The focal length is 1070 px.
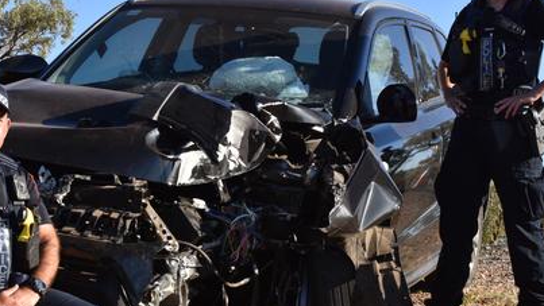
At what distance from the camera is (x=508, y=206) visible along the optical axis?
16.3ft

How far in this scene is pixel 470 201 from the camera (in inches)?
202

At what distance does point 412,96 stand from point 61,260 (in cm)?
201

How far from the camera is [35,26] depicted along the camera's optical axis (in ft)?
86.0

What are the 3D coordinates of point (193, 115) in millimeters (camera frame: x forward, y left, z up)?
(4379, 321, 155)

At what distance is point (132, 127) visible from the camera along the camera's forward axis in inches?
168

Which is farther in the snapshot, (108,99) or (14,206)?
(108,99)

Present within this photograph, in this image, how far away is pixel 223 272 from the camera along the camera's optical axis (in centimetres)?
436

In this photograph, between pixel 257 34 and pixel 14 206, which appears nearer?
pixel 14 206

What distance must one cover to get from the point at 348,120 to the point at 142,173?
1.12m

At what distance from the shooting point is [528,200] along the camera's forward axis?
16.2ft

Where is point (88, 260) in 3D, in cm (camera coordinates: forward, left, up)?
(391, 67, -40)

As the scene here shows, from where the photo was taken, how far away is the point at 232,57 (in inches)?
221

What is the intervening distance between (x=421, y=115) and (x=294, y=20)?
3.22 feet

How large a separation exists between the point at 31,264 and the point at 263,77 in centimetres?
206

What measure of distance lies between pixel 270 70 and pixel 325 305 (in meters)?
1.43

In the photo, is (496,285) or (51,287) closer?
(51,287)

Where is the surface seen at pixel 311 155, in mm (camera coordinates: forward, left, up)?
(4628, -169, -11)

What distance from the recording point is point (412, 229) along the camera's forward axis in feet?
19.1

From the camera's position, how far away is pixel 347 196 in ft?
14.4

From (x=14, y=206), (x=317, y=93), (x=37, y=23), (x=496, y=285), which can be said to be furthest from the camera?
(x=37, y=23)

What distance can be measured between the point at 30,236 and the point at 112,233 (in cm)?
42

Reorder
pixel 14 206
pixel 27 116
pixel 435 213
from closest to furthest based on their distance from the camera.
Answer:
pixel 14 206
pixel 27 116
pixel 435 213
